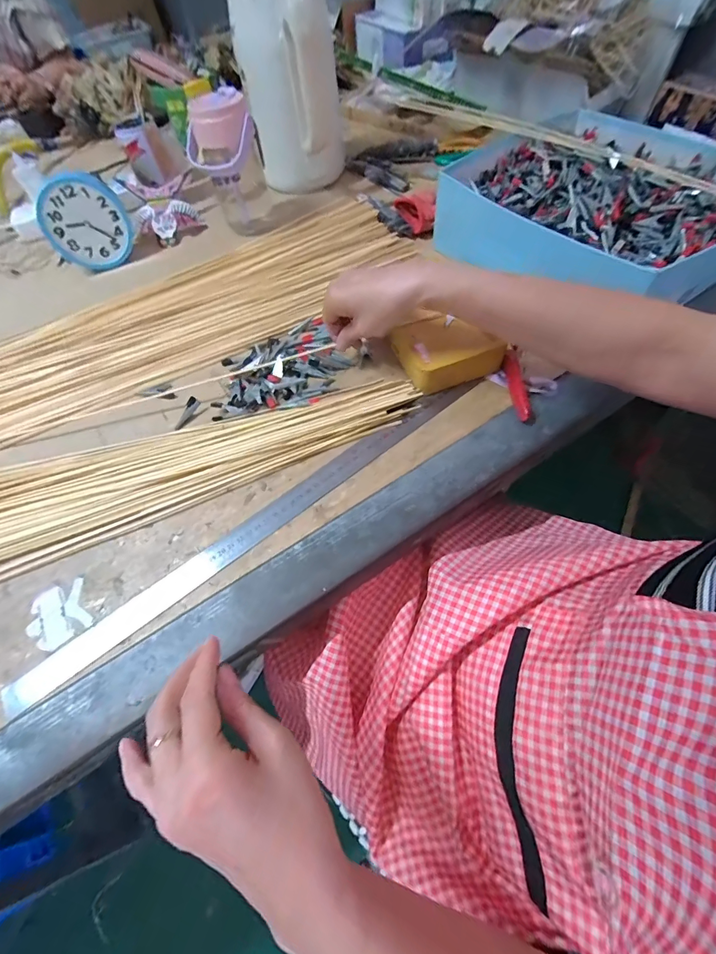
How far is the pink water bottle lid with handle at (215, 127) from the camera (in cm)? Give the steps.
Opposite edges: (222, 86), (222, 178)
Real size ≈ 12.9 cm
Size in pixels = 178 − 86 = 92 px
Focal length ≈ 390 px
Distance = focal length × real size ÷ size in pixels = 390 × 12.9 ÷ 92 = 54.7 cm
